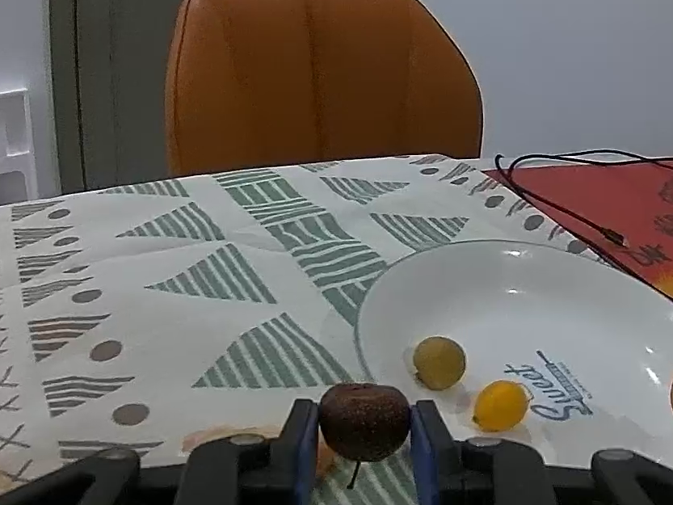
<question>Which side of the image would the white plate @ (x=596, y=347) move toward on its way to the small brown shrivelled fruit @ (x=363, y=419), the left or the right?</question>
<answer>left</answer>
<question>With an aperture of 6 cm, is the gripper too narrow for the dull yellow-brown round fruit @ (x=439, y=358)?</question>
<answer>nope</answer>
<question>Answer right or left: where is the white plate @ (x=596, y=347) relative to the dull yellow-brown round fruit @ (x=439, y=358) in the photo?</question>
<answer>right</answer>
